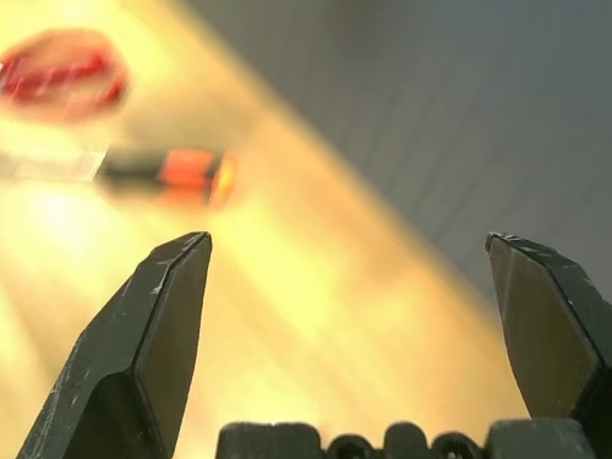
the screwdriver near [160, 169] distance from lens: 322 millimeters.
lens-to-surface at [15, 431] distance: 232 millimeters.
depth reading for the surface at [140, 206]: 328 millimeters.
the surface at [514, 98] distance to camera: 235 millimeters.
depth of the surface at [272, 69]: 379 millimeters.
